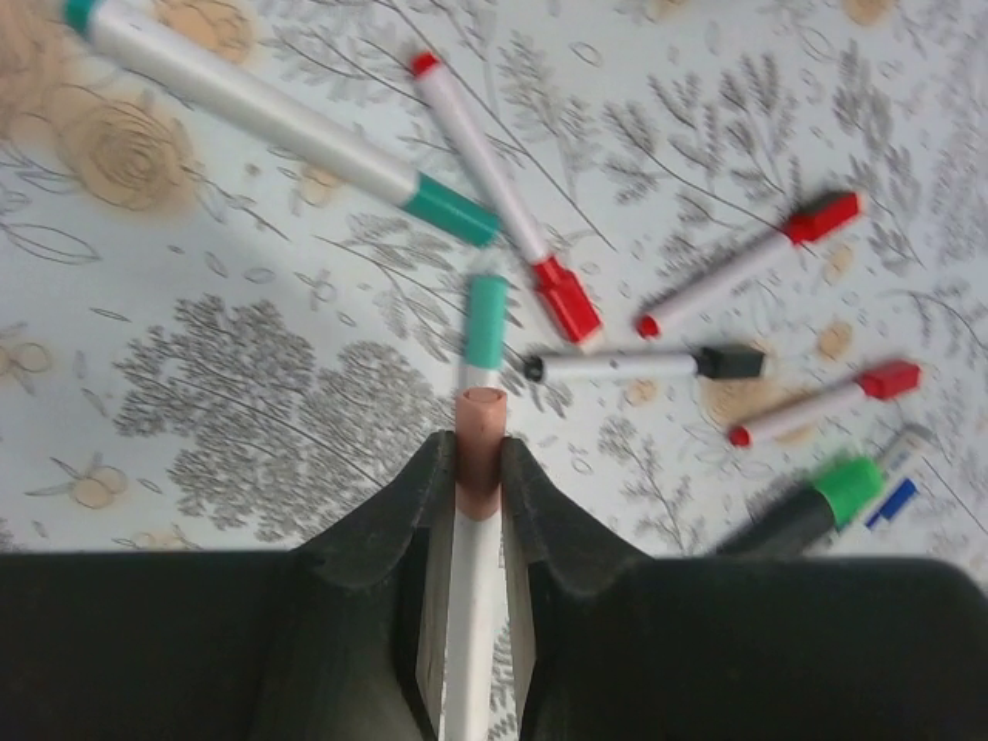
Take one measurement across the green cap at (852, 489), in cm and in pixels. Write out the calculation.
True size ≈ 2.3 cm
Edges: (837, 465), (863, 507)
Apparent size = √((863 - 837)² + (507 - 465)²) = 49 px
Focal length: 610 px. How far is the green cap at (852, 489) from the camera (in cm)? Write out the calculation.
Distance from the camera = focal length × true size / apparent size = 610 × 2.3 / 49 = 28.6 cm
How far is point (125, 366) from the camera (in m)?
0.17
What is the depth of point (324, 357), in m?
0.20
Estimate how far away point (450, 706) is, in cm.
17.2
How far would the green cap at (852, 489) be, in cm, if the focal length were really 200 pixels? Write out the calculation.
Distance from the camera = focal length × true size / apparent size = 200 × 2.3 / 49 = 9.4 cm
